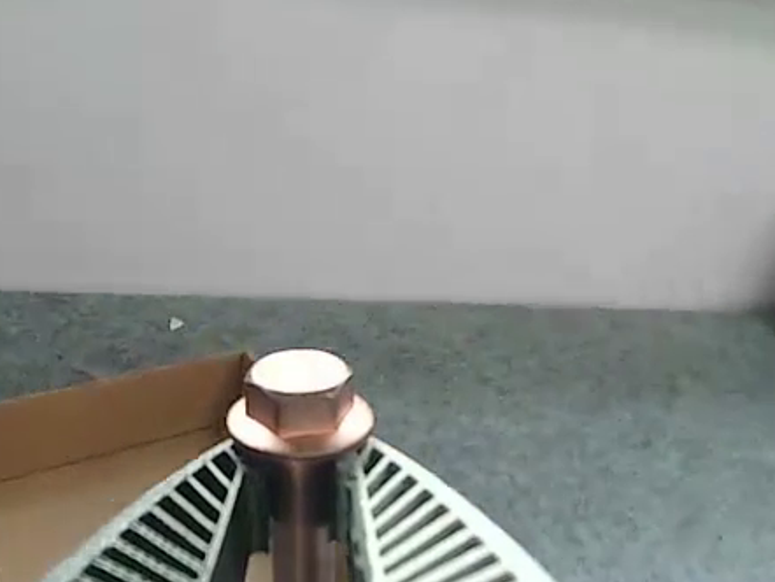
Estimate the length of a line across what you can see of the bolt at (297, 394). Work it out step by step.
Actual span ~ 1.7 cm
Edge pixels: (244, 400), (352, 388)
Span in pixels = sqrt((352 - 244)**2 + (400 - 388)**2) = 109 px
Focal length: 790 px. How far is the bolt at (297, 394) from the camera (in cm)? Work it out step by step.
Depth = focal length * actual span / span in pixels = 790 * 1.7 / 109 = 12.3 cm
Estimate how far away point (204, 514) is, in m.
0.113
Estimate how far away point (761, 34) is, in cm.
51.2
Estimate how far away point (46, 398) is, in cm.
36.4
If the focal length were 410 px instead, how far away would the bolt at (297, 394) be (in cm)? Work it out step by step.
Depth = focal length * actual span / span in pixels = 410 * 1.7 / 109 = 6.4 cm
